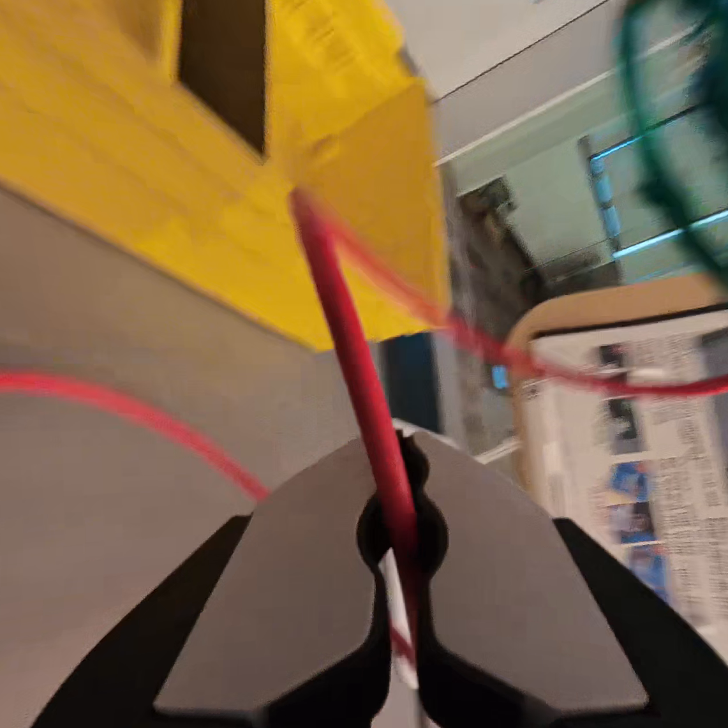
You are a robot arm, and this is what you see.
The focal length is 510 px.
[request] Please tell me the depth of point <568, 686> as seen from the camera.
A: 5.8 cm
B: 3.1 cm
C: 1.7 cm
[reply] A
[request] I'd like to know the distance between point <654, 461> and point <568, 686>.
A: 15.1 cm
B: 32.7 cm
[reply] B
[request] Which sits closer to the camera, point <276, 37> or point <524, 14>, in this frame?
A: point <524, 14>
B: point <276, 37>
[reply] B
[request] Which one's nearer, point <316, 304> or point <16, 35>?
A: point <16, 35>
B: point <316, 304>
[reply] A
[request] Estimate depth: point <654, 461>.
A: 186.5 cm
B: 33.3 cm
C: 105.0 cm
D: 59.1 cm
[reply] B
